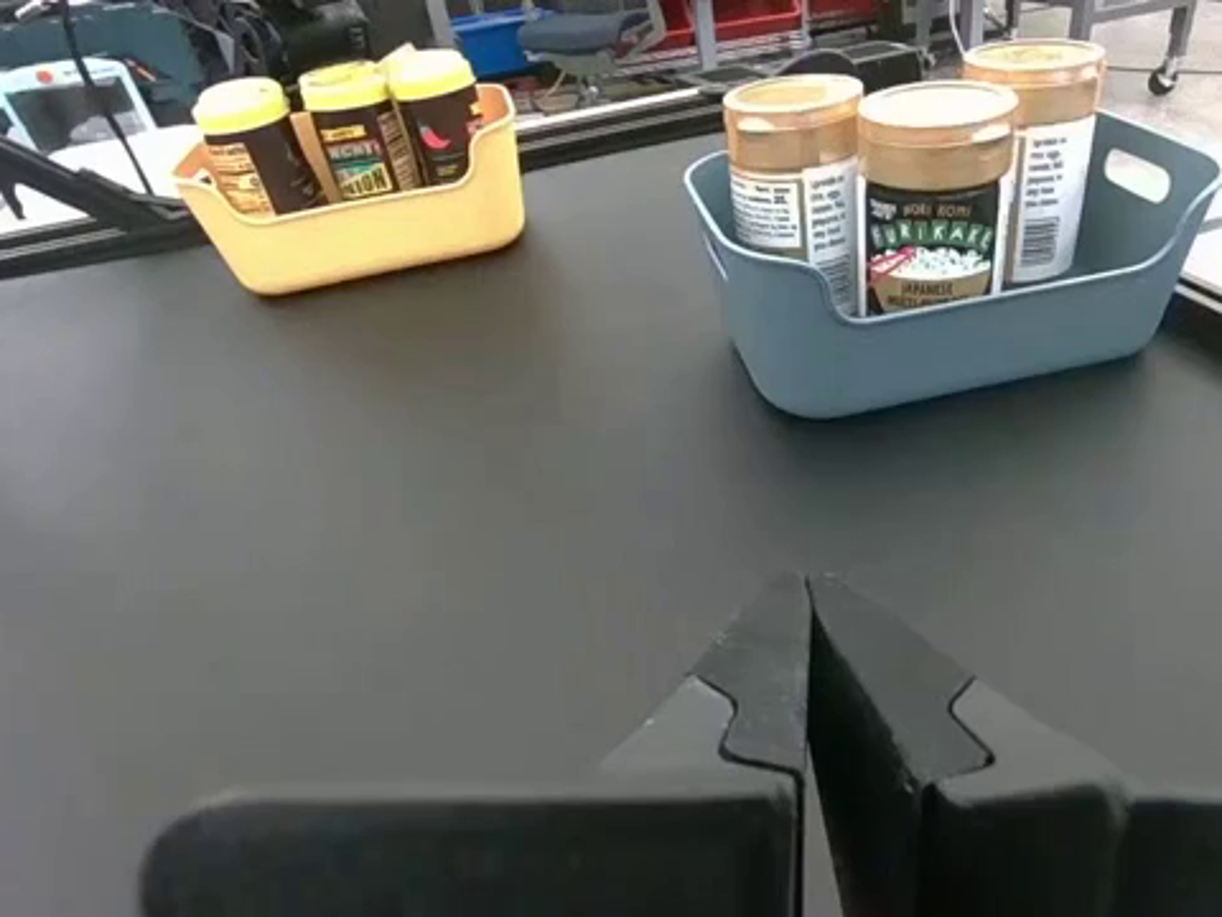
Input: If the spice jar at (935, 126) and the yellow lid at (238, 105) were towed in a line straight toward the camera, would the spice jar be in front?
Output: Yes
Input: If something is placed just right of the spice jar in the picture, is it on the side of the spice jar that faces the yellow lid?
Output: No
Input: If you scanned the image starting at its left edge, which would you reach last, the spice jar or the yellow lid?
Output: The spice jar
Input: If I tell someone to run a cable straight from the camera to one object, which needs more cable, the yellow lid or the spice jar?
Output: The yellow lid
